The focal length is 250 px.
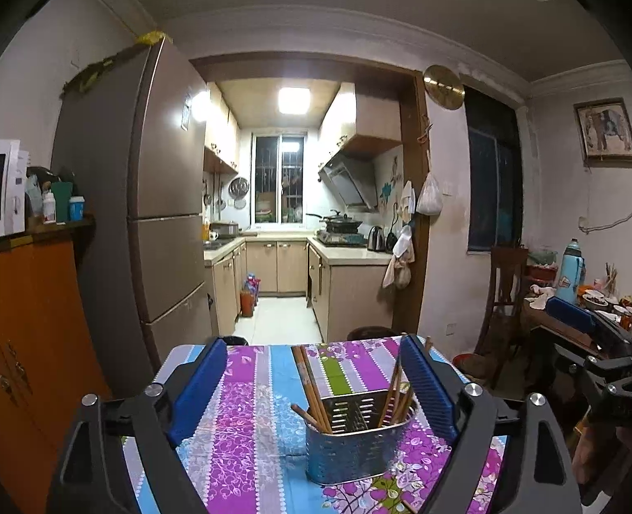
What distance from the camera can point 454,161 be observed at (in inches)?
56.01

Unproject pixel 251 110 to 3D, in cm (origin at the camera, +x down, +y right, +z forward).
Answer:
(-173.4, -75.7, 257.5)

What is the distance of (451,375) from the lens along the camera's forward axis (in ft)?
0.251

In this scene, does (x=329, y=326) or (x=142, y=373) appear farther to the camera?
(x=329, y=326)

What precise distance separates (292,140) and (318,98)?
1170 mm

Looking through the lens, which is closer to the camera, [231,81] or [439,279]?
[439,279]

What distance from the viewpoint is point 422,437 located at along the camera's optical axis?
0.350 metres

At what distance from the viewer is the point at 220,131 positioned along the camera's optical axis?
217.1cm

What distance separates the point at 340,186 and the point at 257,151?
1481mm

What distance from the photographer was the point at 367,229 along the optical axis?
95.06 inches

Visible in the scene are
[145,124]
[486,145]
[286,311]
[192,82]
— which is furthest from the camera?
[286,311]

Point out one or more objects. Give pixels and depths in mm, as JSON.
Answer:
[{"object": "desk", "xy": [248, 398], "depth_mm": 463}, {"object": "perforated metal caddy", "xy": [357, 444], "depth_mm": 247}]

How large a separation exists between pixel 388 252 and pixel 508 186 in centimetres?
125.8

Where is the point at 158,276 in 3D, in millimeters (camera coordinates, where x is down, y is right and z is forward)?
(64, -557, 773)

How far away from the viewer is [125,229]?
644 millimetres

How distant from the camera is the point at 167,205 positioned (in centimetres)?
82.0

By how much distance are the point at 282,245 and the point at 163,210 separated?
2.329 meters

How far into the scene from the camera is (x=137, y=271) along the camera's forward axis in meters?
0.670
